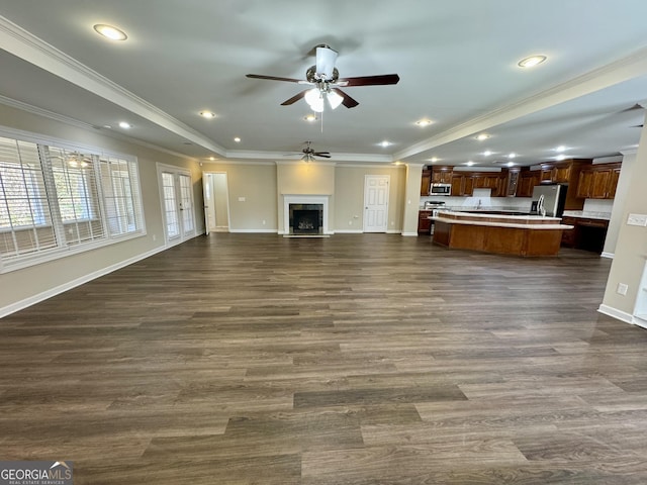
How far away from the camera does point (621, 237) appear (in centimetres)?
309

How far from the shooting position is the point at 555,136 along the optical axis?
15.4 feet

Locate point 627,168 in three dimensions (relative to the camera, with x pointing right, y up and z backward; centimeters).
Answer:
(683, 167, -587)

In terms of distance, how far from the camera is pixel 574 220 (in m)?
6.99

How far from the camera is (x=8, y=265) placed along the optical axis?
302cm

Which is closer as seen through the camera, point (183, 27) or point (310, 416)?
point (310, 416)

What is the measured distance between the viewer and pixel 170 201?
6789 mm

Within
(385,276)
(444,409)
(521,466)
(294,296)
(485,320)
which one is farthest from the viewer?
(385,276)

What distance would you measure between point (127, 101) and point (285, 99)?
195cm

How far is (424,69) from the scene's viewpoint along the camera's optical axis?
8.54 ft

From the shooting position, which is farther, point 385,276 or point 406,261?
point 406,261

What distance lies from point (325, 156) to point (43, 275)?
18.6 ft

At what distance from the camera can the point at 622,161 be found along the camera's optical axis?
239 inches

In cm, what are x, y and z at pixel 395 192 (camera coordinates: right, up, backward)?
(257, 178, -928)

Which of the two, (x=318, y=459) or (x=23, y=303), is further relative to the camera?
(x=23, y=303)

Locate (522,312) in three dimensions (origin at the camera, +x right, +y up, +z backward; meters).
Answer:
(2.43, -0.86, -3.20)

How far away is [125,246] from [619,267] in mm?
7627

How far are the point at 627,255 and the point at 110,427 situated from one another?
5097 millimetres

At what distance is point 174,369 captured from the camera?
210cm

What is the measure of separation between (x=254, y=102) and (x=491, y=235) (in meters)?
6.01

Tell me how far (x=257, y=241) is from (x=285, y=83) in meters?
5.09

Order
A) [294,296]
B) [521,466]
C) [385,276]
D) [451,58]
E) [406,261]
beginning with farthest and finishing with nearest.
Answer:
[406,261], [385,276], [294,296], [451,58], [521,466]

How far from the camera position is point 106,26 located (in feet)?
6.47
